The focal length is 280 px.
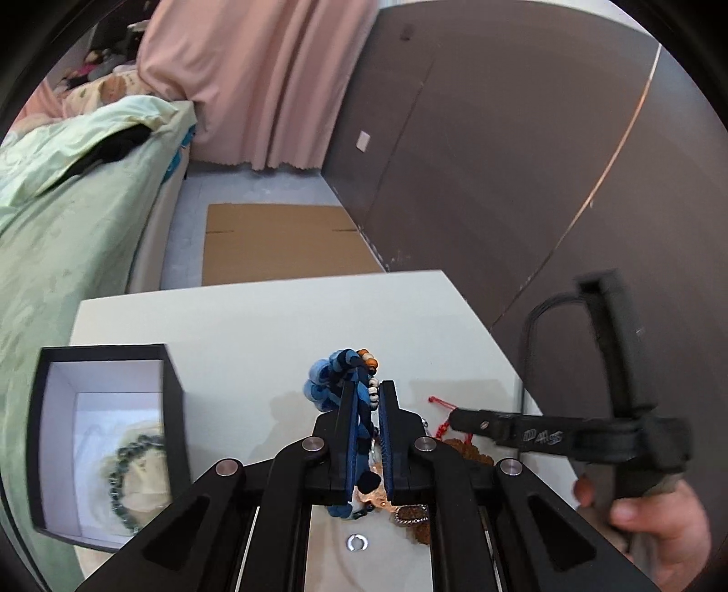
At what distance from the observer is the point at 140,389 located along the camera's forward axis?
141 mm

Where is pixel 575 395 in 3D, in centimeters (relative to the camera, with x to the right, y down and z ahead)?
(47.4, 17.6, 48.7)

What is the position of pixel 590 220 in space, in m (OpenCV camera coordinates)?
(0.470, -0.203, 0.421)

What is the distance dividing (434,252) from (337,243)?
43.9 centimetres

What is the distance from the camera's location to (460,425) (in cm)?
19.2

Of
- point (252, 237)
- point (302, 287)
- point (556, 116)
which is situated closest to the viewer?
point (302, 287)

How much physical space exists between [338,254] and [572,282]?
2.712 feet

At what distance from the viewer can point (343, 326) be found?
0.258 metres

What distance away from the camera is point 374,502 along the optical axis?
0.517 ft

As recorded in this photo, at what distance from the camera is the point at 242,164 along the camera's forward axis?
1377mm

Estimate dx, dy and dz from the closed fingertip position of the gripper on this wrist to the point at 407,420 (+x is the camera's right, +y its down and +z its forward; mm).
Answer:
(14, -1, -43)

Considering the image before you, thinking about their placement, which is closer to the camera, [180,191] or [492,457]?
[492,457]

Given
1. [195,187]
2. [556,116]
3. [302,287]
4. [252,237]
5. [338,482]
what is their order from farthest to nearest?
[195,187] → [252,237] → [556,116] → [302,287] → [338,482]

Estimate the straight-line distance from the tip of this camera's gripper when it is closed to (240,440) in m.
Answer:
0.102

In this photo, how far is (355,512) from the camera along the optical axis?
15.3 cm

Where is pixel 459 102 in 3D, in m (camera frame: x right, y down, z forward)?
(0.289, -0.664, 0.644)

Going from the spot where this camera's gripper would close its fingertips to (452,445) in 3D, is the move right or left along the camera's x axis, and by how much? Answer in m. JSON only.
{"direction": "right", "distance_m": 0.066}

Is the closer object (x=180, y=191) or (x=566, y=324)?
(x=566, y=324)

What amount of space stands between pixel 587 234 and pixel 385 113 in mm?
950

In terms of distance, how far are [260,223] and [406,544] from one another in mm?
1166

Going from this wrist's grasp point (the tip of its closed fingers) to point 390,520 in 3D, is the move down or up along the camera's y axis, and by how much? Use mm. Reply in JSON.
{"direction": "down", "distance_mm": 104}

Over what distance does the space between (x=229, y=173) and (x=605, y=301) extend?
5.560 ft

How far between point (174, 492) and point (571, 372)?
27.11 inches

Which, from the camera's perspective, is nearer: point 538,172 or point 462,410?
point 462,410

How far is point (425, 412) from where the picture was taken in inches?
8.77

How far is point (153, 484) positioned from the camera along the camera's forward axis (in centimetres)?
10.9

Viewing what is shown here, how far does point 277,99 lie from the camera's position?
1.027 m
